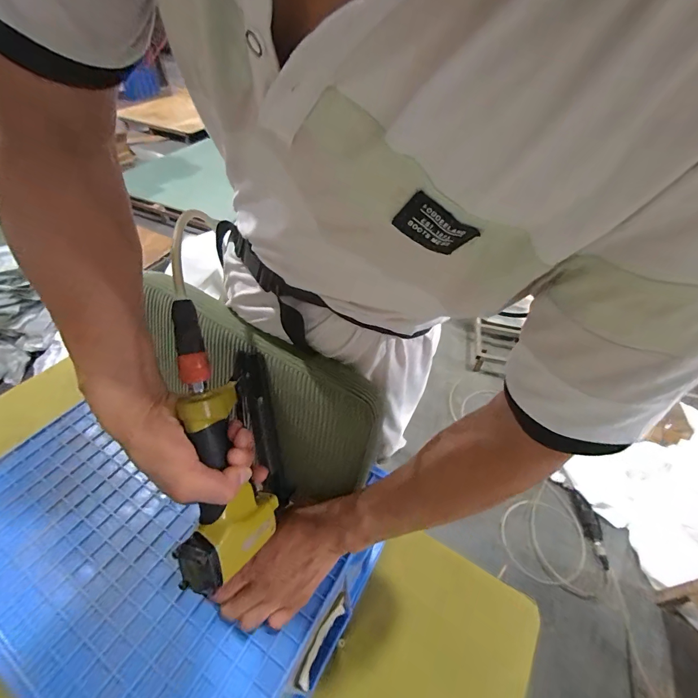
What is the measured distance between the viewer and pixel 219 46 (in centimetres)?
18.8

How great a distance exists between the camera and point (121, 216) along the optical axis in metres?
0.303

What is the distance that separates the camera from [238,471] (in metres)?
0.326

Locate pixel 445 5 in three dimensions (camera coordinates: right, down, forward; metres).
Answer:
(0.036, -0.127, 0.131)

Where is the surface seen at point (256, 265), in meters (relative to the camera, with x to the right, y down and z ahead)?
(-0.095, -0.085, 0.363)

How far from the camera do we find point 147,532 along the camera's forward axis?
45.2cm

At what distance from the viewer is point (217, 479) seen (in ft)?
1.016

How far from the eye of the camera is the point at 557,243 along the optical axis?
0.175m

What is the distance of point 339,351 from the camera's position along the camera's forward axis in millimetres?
387

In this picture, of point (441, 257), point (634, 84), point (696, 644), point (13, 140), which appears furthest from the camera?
point (696, 644)

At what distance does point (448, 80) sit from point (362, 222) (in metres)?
0.084

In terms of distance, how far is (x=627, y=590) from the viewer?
3.679 feet

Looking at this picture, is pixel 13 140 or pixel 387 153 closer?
pixel 387 153

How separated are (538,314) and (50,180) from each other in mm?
355

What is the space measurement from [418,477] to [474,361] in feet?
4.621

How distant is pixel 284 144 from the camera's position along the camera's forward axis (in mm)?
228

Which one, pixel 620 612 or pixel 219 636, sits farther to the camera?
pixel 620 612

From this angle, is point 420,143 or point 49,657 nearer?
point 420,143

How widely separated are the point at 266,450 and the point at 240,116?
0.318m

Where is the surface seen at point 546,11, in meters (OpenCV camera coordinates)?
(0.067, -0.116, 0.121)

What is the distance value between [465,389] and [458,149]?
1561 millimetres

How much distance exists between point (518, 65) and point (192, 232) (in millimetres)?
1771

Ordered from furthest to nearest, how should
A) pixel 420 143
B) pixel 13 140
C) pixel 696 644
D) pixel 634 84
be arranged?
pixel 696 644 > pixel 13 140 > pixel 420 143 > pixel 634 84
